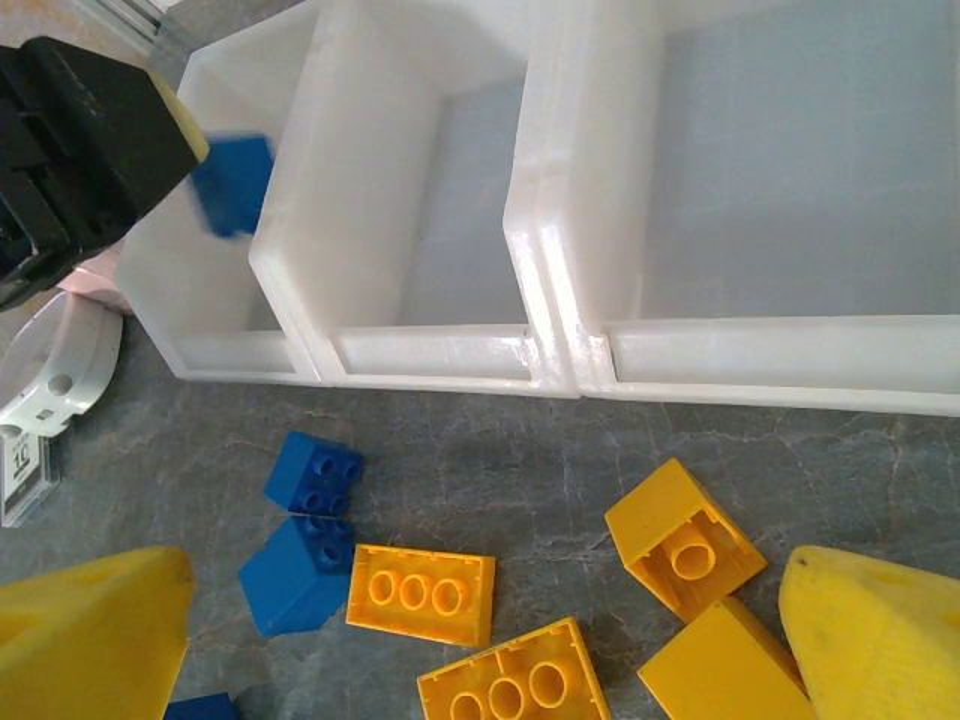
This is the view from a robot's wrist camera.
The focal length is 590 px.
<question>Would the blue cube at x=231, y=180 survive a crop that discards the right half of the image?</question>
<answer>Yes</answer>
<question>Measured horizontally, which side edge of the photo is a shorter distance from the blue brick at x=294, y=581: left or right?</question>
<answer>Left</answer>
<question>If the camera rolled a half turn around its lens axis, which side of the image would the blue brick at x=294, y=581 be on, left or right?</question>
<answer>Right</answer>
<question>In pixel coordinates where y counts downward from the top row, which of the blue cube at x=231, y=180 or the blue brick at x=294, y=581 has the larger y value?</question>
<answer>The blue brick</answer>
